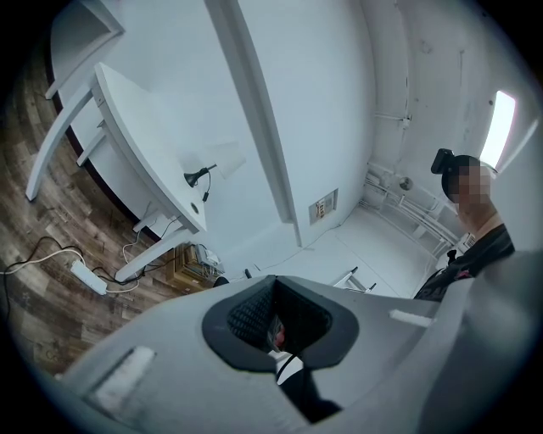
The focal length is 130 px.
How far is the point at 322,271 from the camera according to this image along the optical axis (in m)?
1.761

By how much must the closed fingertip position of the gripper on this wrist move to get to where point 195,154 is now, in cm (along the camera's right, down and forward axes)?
(-57.3, -48.2, 70.3)

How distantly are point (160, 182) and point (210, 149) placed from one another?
13.83 inches

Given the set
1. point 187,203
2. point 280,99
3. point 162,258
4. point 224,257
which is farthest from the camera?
point 224,257

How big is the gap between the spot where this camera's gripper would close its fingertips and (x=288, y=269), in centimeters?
197.7

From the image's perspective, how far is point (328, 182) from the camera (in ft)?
4.861

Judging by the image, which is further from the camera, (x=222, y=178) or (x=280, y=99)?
(x=222, y=178)

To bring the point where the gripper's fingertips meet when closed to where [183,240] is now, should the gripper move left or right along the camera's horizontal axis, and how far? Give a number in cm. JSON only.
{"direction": "left", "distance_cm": 43.5}

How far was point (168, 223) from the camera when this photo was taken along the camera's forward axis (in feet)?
3.153

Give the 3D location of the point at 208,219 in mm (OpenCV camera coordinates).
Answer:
(-608, 66, 1141)

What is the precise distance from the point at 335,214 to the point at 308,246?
2.318 feet

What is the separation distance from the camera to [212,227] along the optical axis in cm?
120.6

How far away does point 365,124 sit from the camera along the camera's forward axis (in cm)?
124.8

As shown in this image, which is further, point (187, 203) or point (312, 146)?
point (312, 146)

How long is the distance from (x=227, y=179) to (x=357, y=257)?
2129 millimetres

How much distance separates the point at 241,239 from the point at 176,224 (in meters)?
0.733

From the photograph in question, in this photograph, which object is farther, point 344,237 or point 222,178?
point 344,237

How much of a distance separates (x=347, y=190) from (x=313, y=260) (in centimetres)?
122.4

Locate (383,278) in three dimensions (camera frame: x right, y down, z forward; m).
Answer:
(1.631, 0.971, 1.425)

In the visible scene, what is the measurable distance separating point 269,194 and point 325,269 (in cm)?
141.6

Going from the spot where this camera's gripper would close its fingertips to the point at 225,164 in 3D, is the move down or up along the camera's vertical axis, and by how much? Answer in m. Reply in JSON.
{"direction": "up", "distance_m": 0.315}

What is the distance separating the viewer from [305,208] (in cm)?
151.6

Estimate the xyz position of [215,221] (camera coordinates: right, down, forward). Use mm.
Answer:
(-560, 85, 1189)

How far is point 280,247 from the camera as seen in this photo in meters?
1.896

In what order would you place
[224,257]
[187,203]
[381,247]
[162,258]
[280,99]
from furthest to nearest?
[381,247] > [224,257] > [162,258] > [280,99] > [187,203]

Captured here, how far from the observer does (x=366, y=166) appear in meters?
1.747

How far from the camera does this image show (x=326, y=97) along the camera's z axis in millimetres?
862
